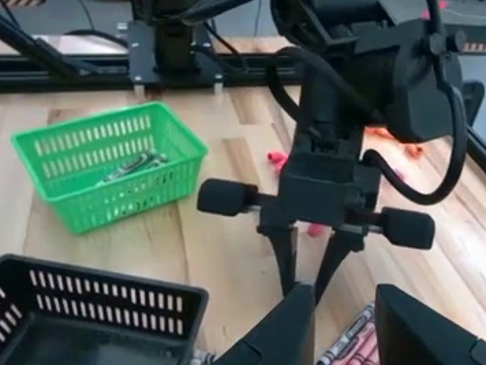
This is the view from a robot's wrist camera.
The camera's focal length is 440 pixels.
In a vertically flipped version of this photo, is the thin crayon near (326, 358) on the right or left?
right
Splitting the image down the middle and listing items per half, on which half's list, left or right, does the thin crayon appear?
right
